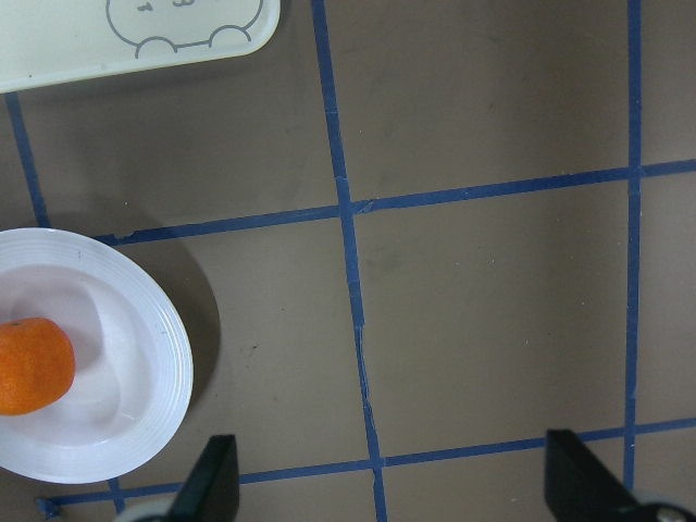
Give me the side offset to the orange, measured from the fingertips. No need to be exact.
Left by 25 cm.
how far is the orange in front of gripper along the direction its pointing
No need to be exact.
21 cm.
